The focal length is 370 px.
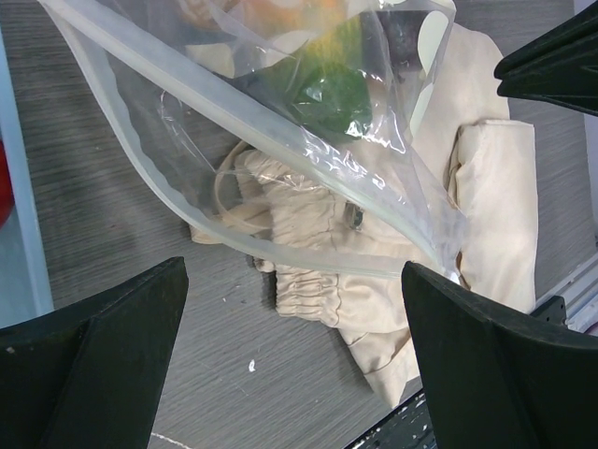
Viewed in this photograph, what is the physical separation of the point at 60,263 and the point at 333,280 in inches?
6.78

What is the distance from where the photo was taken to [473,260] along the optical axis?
349mm

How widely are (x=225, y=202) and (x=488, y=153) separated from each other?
26.7 centimetres

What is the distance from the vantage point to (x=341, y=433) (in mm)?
322

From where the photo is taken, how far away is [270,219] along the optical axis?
0.799ft

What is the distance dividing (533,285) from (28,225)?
49.9 cm

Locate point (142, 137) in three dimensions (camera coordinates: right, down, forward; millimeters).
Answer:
(-69, -39, 161)

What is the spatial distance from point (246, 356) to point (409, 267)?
0.578 feet

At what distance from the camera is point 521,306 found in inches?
16.22

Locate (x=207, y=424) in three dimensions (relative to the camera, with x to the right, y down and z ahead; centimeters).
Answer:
(-6.5, 14.1, 25.9)

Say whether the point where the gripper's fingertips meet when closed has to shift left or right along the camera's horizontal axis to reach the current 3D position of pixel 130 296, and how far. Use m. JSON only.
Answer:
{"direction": "left", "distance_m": 0.045}

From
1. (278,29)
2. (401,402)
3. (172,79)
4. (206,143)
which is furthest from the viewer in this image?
(401,402)

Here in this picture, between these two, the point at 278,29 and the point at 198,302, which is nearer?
the point at 278,29

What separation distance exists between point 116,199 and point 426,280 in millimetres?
189

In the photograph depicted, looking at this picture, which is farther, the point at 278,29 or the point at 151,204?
the point at 151,204

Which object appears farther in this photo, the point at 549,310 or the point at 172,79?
the point at 549,310

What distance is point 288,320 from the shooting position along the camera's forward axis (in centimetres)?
29.0

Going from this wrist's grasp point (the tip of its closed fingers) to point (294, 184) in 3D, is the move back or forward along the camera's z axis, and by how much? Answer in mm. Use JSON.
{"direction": "forward", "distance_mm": 98}

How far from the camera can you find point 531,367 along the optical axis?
0.067m

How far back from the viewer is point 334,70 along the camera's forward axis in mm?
175

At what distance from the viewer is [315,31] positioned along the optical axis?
0.174 metres

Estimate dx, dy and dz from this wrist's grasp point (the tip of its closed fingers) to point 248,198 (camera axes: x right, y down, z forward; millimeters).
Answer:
(-33, -36, 100)

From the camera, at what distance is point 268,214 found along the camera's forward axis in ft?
0.800

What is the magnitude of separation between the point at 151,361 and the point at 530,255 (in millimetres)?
430

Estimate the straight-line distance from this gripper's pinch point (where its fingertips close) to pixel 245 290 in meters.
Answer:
0.130

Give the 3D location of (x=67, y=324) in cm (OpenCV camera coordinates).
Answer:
(-5.1, 2.2, 8.0)

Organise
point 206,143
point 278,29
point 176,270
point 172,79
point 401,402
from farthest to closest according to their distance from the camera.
point 401,402 → point 206,143 → point 278,29 → point 176,270 → point 172,79
